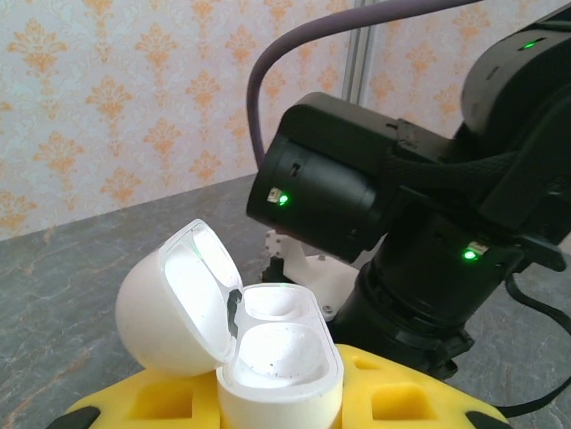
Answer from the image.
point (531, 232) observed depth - 14.5 cm
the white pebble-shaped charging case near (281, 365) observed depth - 6.9 cm
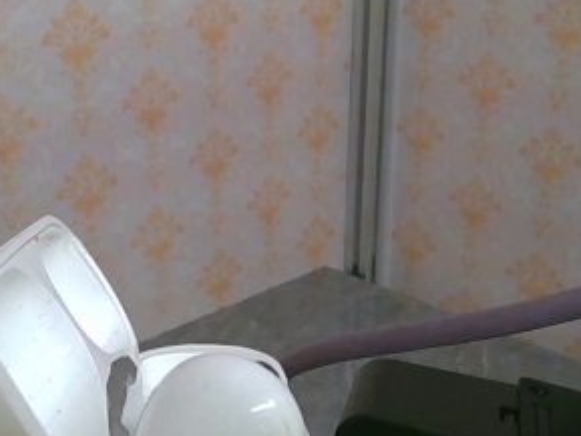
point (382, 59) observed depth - 83.8 cm
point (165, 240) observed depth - 72.5 cm
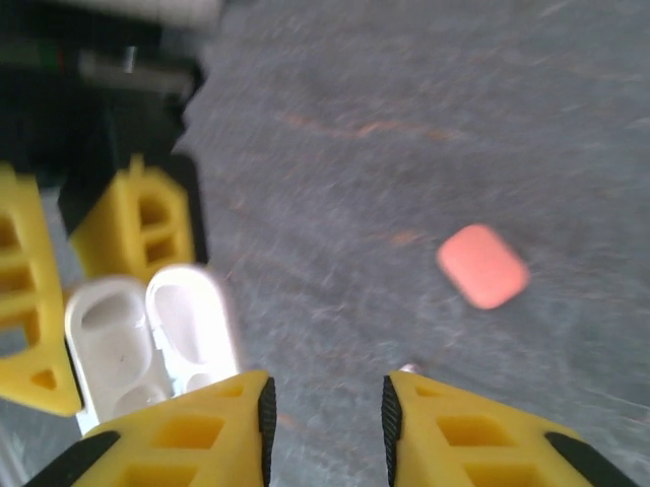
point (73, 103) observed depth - 10.6 cm
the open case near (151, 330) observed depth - 11.1 cm
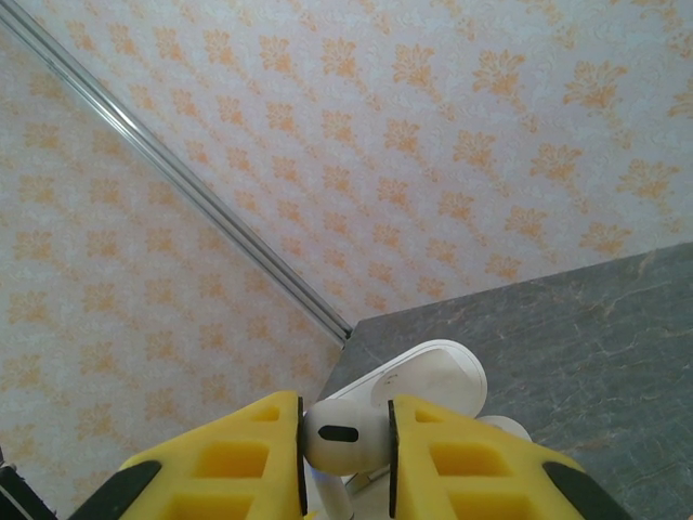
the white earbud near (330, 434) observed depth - 8.3 cm
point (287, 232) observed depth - 81.4 cm
